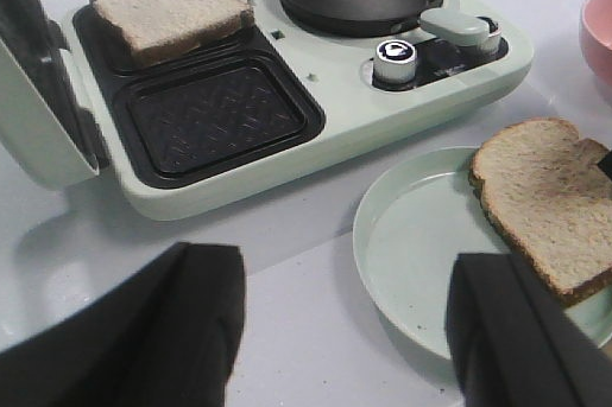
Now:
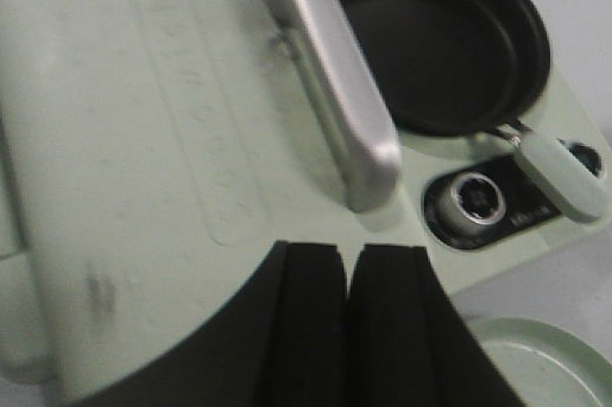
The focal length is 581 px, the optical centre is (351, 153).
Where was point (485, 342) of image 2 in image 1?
[439, 172]
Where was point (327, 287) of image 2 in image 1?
on the gripper
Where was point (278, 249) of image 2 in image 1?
on the gripper
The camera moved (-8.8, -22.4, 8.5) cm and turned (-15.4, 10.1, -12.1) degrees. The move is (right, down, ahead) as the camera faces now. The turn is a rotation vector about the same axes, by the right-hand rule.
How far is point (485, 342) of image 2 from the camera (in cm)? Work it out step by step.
Match in image 1: (439, 172)
Lens distortion: small
Corrected for the turn = (439, 172) rotated by (15.4, -10.1, 12.1) degrees = (348, 22)
Parallax in y = 22 − 342 = -320 px
Pixels from centre = 22 − 153 = -131 px
Depth = (focal length × move down − pixels from centre × move ahead) / parallax = (581 × (-22.4) − (-131) × 8.5) / (-320) = (-13014.4 − (-1113.5)) / (-320) = -11900.9 / (-320) = 37.2 cm
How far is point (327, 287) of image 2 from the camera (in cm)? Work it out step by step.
Match in image 1: it moves with the camera, so can't triangulate
Depth ≈ 9.9 cm
